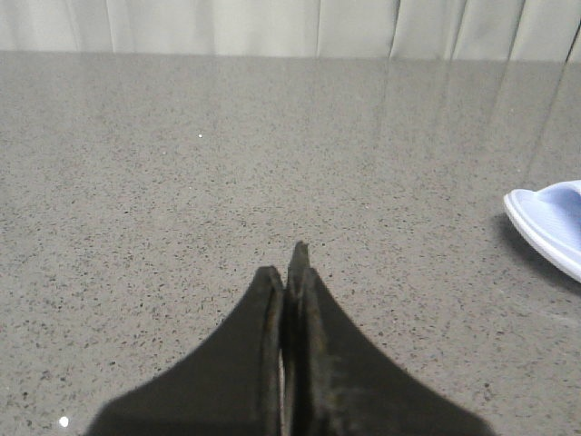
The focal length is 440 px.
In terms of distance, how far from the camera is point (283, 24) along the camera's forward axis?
26.78 inches

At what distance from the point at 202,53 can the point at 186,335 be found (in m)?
0.55

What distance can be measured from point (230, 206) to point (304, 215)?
0.207 ft

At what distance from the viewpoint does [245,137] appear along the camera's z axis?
0.48 metres

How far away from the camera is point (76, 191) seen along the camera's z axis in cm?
38.6

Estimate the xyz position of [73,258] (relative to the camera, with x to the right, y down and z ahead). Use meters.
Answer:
(-0.153, 0.043, 0.315)

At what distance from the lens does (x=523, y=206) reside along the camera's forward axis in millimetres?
325

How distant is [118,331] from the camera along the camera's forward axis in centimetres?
26.3

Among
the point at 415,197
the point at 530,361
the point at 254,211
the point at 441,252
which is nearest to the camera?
the point at 530,361

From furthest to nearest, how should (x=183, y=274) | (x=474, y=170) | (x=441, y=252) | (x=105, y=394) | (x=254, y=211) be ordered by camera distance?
1. (x=474, y=170)
2. (x=254, y=211)
3. (x=441, y=252)
4. (x=183, y=274)
5. (x=105, y=394)

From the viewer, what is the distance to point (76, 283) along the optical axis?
0.969ft

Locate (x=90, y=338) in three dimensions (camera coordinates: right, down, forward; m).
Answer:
(-0.116, 0.081, 0.259)

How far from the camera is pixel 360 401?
0.06 metres

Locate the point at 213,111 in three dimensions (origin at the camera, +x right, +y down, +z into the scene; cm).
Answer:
(-9.3, -10.4, 53.5)

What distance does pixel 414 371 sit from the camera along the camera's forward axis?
0.25 m

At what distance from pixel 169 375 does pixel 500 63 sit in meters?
0.78

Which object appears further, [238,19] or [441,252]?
[238,19]

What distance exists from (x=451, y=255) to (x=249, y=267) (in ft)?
0.48

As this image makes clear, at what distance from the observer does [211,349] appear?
3.04 inches

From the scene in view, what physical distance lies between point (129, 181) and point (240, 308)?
0.34m

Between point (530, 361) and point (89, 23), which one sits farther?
point (89, 23)

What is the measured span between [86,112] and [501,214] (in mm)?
455

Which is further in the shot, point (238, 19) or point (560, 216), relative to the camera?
point (238, 19)
